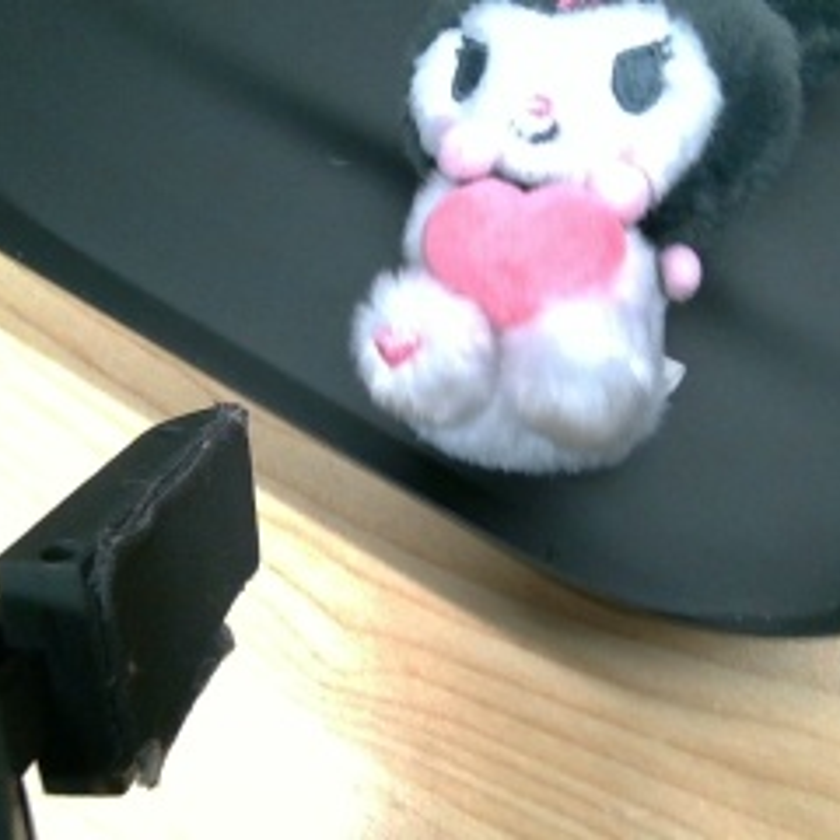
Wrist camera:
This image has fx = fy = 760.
I need the width of the pink heart at (523, 250). Use cm. Digits only.
Answer: 2.9
Find the depth of the plush toy at (607, 110). Use cm. Digits only.
Answer: 12.7
What depth would a depth sensor at the camera report for the pink heart at (523, 250), in cm? Digits only.
Answer: 11.9
